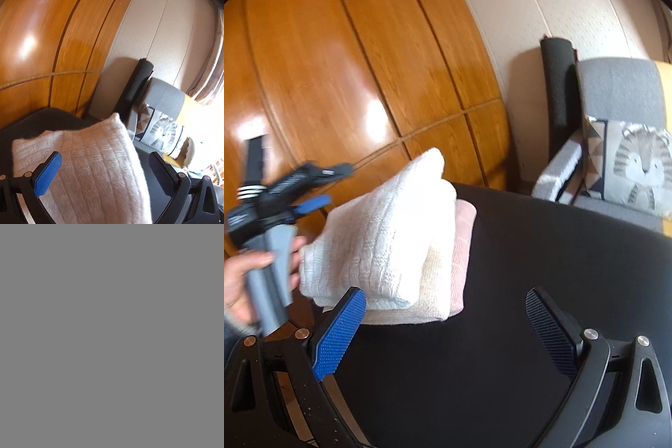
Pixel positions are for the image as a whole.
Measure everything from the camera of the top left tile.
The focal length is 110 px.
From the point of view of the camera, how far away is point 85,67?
0.727m

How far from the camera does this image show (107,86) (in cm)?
120.8

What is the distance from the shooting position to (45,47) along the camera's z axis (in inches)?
11.93

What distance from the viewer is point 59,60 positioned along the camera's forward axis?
16.75 inches

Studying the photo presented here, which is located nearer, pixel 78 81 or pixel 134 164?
pixel 134 164

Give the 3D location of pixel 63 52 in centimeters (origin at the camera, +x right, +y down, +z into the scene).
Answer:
(-23.2, -29.8, 42.4)

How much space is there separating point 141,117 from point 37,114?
0.748 m

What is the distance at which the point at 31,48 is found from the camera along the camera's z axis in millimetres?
242

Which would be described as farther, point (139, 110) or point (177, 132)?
point (139, 110)

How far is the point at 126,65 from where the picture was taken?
1.073 metres

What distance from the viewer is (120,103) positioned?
41.46 inches

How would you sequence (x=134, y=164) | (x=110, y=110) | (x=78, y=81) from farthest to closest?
(x=110, y=110), (x=78, y=81), (x=134, y=164)

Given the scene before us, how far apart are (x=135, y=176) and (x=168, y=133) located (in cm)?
76.3

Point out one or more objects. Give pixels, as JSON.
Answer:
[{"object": "white garment", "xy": [90, 163]}, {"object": "curtain", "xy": [214, 60]}]

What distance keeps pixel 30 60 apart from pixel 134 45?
3.410 feet

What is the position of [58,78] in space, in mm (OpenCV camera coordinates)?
(-280, -185, 489)

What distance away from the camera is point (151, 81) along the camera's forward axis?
911 mm

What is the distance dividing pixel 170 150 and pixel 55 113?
0.899 meters
